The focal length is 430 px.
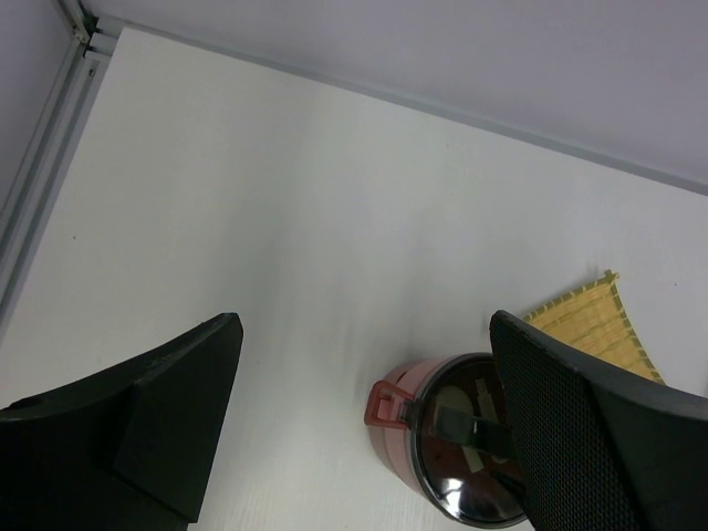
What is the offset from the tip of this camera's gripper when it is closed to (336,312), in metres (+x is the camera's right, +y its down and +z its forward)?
(-0.030, 0.039, 0.397)

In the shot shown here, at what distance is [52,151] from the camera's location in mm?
532

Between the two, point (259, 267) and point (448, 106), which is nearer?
point (259, 267)

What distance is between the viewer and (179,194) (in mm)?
538

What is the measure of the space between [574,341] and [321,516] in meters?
0.408

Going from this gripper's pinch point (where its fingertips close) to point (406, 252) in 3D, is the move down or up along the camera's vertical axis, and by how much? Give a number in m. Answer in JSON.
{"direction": "up", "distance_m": 0.037}

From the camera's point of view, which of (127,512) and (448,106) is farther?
(448,106)

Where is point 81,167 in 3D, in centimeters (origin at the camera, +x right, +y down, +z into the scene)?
(-33.8, -12.0, 51.9)

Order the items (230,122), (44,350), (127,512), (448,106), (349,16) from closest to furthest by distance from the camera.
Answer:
(127,512), (44,350), (349,16), (230,122), (448,106)

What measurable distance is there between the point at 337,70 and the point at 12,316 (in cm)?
50.5

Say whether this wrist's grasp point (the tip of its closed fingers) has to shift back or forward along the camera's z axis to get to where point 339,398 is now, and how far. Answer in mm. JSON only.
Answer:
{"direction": "forward", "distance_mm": 372}

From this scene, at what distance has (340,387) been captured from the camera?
52.5 centimetres

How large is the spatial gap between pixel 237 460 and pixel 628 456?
48.7cm

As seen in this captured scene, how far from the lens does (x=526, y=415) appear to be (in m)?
0.115

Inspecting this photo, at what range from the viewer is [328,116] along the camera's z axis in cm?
60.8

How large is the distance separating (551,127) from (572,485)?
672 millimetres

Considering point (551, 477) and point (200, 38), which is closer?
point (551, 477)

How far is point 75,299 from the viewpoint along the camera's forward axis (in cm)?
48.4

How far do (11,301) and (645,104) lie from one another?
0.829 m

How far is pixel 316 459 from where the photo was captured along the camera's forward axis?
0.500 metres

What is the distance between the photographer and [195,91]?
0.574 meters

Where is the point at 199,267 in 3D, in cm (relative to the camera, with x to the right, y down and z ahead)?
(-19.4, 0.1, 52.2)

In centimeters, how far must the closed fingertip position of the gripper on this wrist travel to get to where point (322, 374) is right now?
39.4

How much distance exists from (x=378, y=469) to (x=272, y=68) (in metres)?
0.551

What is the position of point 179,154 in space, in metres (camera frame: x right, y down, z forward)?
(-0.230, -0.143, 0.550)

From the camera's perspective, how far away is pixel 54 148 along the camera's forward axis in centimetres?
53.3

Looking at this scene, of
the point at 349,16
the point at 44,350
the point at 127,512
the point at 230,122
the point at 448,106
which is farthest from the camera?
the point at 448,106
